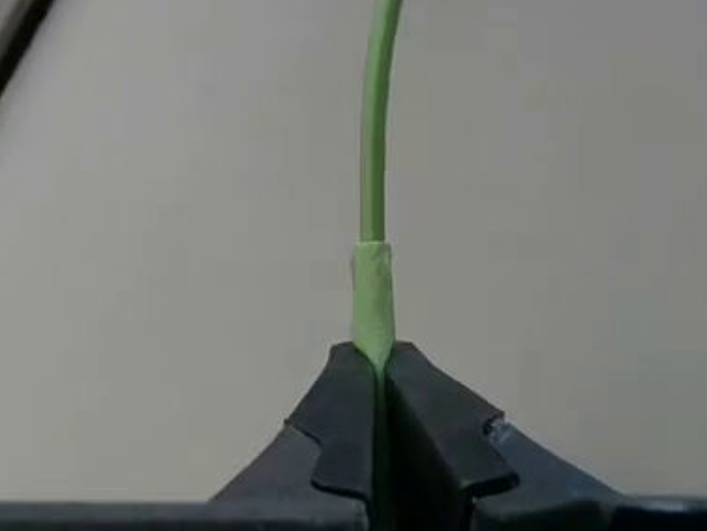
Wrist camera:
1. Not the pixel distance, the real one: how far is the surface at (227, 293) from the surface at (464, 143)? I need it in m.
0.140 m.
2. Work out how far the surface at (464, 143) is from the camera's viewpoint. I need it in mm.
294 mm.
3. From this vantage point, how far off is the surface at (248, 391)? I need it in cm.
29.0 cm.
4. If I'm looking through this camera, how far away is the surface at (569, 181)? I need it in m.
0.269 m.
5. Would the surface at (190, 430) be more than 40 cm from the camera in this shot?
No.
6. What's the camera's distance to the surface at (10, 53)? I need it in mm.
454 mm.
